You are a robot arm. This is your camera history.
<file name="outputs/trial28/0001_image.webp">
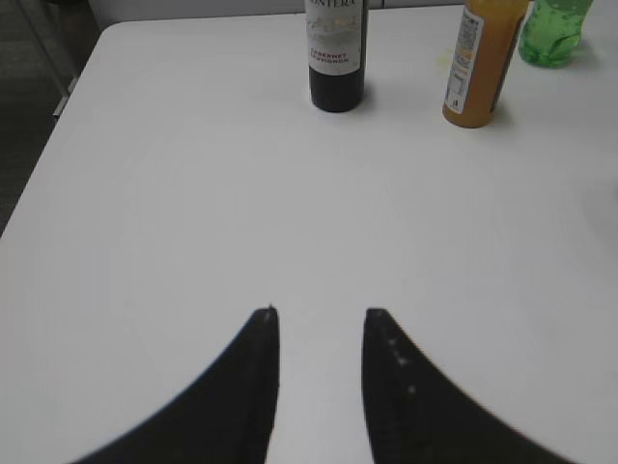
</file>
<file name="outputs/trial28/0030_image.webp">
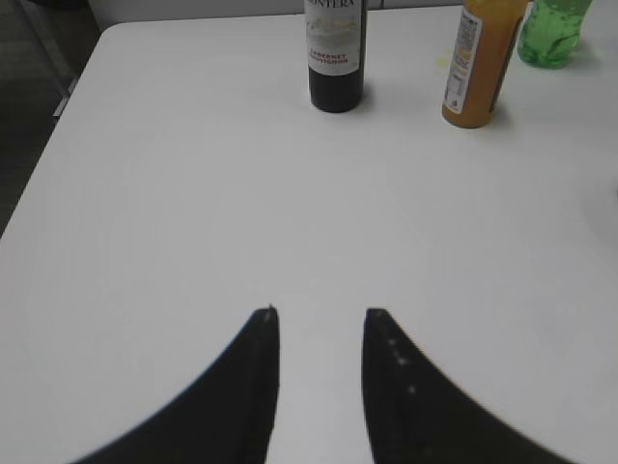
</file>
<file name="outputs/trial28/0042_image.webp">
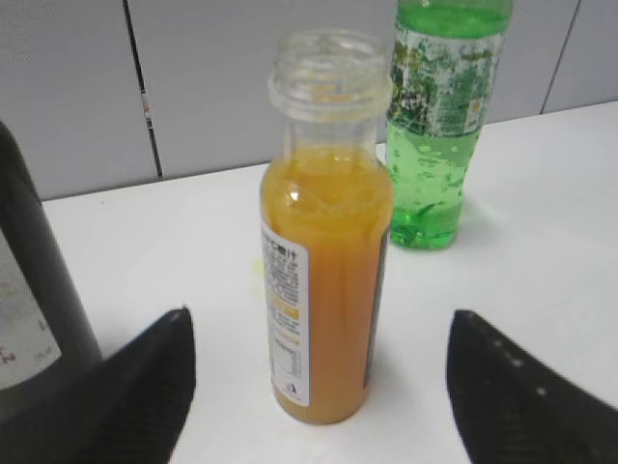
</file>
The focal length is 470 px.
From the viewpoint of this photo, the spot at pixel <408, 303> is 29.4 cm away.
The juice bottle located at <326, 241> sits 16.9 cm from the camera.
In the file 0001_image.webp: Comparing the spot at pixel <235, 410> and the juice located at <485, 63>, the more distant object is the juice located at <485, 63>.
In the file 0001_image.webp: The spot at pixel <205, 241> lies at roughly 42.6 cm from the camera.
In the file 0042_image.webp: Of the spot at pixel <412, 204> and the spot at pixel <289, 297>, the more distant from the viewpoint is the spot at pixel <412, 204>.
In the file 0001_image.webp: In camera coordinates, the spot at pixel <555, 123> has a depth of 48.8 cm.
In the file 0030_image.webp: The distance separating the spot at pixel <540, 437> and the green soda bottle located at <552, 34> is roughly 41.5 cm.
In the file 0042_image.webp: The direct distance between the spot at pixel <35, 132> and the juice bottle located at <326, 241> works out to 29.2 cm.
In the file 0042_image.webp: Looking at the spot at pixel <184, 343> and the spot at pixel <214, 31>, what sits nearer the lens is the spot at pixel <184, 343>.
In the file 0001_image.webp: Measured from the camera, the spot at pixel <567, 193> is 42.9 cm away.
